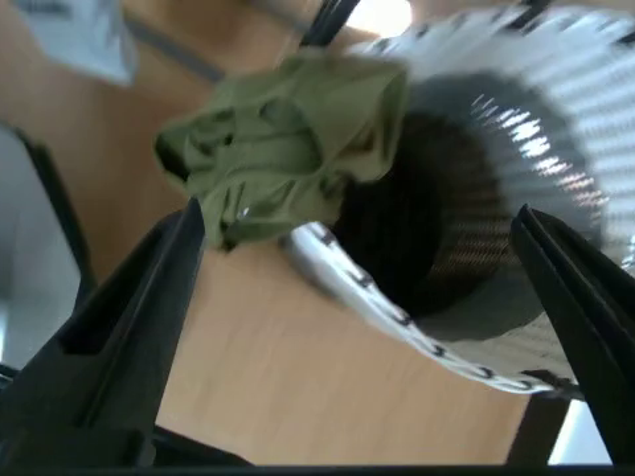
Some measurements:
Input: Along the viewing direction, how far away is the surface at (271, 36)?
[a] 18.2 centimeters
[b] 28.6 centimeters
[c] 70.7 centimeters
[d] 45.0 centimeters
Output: [c]
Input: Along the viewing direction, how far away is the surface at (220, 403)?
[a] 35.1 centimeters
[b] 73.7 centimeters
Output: [b]
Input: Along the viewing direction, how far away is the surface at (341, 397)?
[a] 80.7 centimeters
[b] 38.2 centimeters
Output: [a]
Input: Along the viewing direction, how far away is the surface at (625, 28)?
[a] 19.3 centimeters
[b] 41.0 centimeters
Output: [b]
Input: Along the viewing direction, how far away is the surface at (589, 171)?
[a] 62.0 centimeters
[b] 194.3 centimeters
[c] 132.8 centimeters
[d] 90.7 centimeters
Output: [a]
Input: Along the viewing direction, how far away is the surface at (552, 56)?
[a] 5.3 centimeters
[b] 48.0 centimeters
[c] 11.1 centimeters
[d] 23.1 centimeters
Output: [b]
